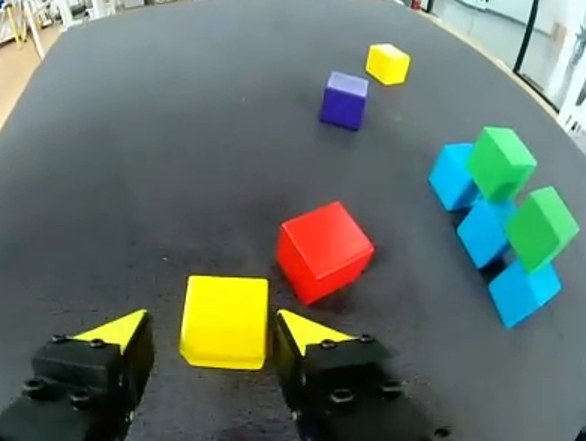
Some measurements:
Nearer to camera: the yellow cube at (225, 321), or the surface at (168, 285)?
The yellow cube at (225, 321).
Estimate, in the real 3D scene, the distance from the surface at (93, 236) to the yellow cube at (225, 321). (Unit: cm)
10.0 centimetres.
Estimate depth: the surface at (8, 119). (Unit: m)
0.206 metres.
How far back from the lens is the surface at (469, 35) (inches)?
119.4 inches.
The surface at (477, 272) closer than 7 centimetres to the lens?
No.
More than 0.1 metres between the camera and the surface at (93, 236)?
Yes.
